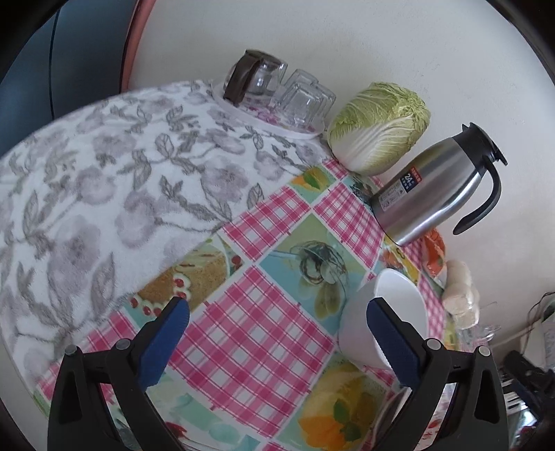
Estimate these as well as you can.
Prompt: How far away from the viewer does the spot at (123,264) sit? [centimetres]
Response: 15

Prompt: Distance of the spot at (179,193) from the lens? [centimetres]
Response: 20

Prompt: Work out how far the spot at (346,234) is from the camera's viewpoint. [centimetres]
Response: 29

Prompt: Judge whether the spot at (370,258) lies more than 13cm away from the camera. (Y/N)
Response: Y

